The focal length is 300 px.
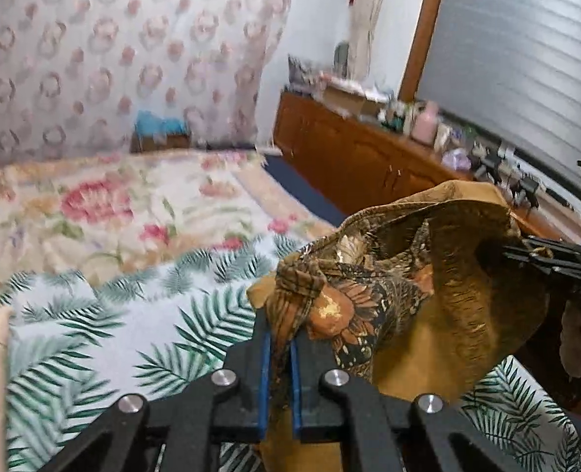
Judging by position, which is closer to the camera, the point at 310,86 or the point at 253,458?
the point at 253,458

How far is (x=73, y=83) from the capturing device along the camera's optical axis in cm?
126.3

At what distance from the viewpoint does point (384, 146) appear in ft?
4.820

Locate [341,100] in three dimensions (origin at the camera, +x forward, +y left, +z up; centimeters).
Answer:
(166.8, -31.0, 80.9)

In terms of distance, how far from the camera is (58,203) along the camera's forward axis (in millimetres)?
791

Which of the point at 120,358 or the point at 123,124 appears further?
the point at 123,124

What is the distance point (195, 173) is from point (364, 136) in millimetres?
935

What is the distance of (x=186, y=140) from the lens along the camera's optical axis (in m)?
1.653

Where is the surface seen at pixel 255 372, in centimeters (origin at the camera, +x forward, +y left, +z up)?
(8.7, 1.1, -4.3)

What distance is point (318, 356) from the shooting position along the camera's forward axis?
92 mm

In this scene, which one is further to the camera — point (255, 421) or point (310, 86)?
point (310, 86)

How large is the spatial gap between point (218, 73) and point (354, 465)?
2082mm

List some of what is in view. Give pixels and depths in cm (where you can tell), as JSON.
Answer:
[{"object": "wooden dresser", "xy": [363, 159], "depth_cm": 159.6}, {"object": "floral bedspread", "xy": [103, 213], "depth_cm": 81.4}, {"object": "mustard-brown patterned cloth", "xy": [442, 297]}, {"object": "palm-leaf sheet", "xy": [98, 356], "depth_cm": 21.4}]

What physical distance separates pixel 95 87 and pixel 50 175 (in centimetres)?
82.9

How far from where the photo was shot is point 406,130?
165.9 centimetres

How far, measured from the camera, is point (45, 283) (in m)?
0.447

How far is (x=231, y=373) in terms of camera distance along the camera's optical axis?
0.082 meters

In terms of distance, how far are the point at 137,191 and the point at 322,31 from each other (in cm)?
190.9
